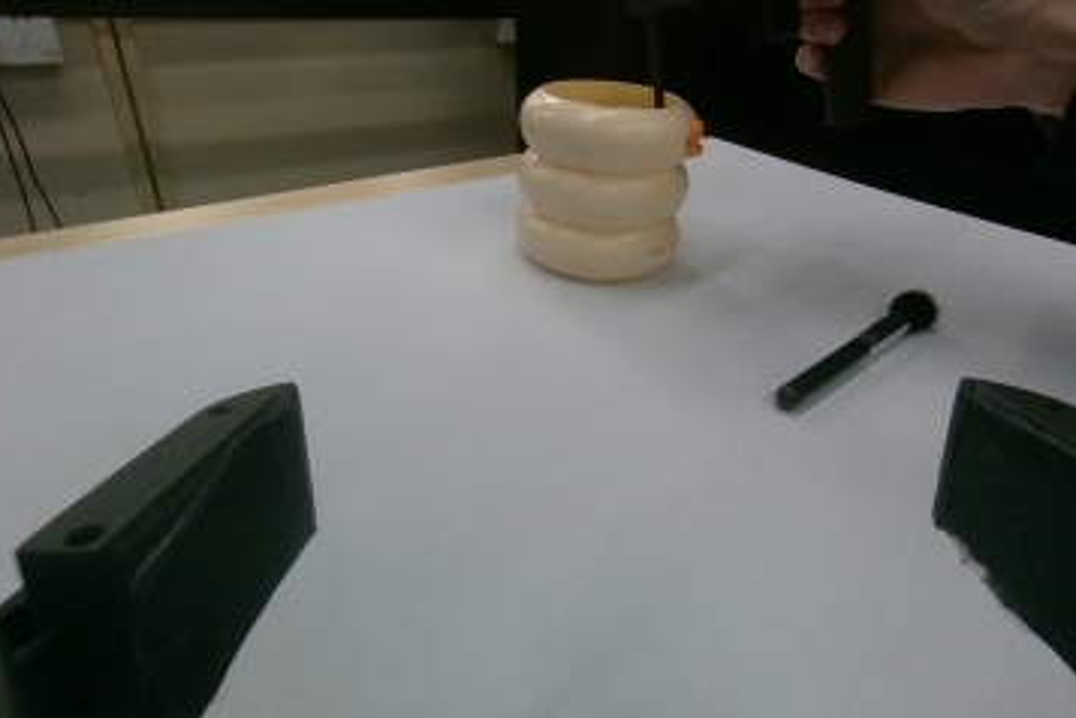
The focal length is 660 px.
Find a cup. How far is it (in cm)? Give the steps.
Pixel: (604, 182)
Endpoints: (521, 178), (689, 183)
Size in the image = sqrt((689 - 521)^2 + (183 - 178)^2) = 168 px
True size ≈ 9.8 cm
Depth = focal length * true size / size in the image = 660 * 9.8 / 168 = 38.5 cm
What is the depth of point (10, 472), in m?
0.228
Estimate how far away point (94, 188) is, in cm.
126.2
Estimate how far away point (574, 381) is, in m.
0.302
